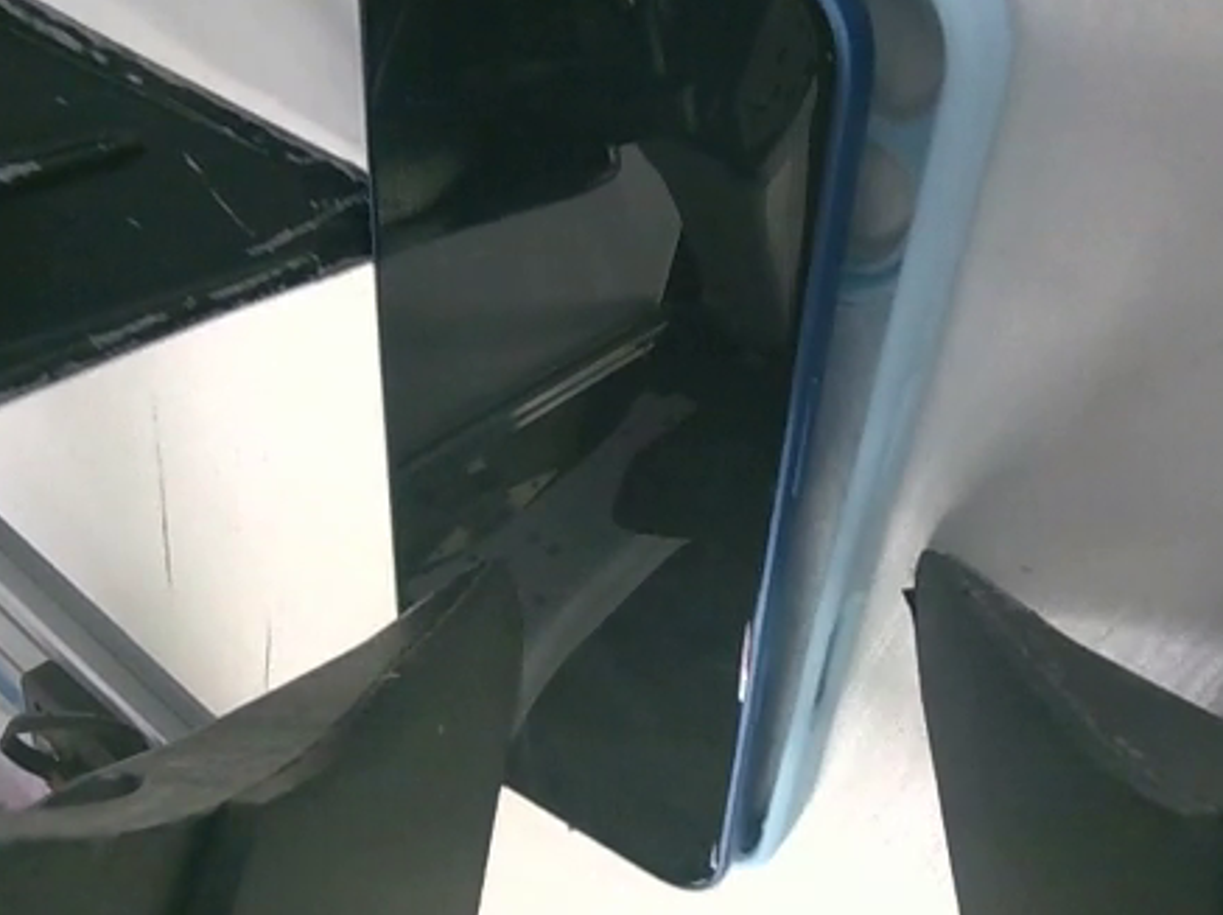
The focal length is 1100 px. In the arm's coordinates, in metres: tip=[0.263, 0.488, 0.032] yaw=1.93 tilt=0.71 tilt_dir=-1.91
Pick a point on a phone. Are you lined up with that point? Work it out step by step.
Phone: at (617, 99)
Going straight down, the gripper lands at: (728, 568)
Error right in the image ≈ -0.013 m
Error up in the image ≈ 0.062 m
Image right, in the arm's axes = (cos(yaw), sin(yaw)) = (cos(1.93), sin(1.93)) = (-0.352, 0.936)
Image up, in the arm's axes = (-sin(yaw), cos(yaw)) = (-0.936, -0.352)
Move = error right · image right + error up · image up = -0.013 · (-0.352, 0.936) + 0.062 · (-0.936, -0.352) = (-0.053, -0.034) m
Goal = tip + move = (0.263, 0.488) + (-0.053, -0.034) = (0.210, 0.454) m
Length of the move = √((-0.053)² + (-0.034)²) = 0.063 m
Lined up (within 0.02 m)? 0.063 ≥ 0.02, so no
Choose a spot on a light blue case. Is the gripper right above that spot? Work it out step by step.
Light blue case: at (896, 295)
Going straight down, the gripper lands at: (728, 568)
Error right in the image ≈ 0.018 m
Error up in the image ≈ 0.039 m
Image right, in the arm's axes = (cos(yaw), sin(yaw)) = (cos(1.93), sin(1.93)) = (-0.352, 0.936)
Image up, in the arm's axes = (-sin(yaw), cos(yaw)) = (-0.936, -0.352)
Move = error right · image right + error up · image up = 0.018 · (-0.352, 0.936) + 0.039 · (-0.936, -0.352) = (-0.043, 0.003) m
Goal = tip + move = (0.263, 0.488) + (-0.043, 0.003) = (0.220, 0.491) m
Length of the move = √((-0.043)² + 0.003²) = 0.043 m
Lined up (within 0.02 m)? 0.043 ≥ 0.02, so no
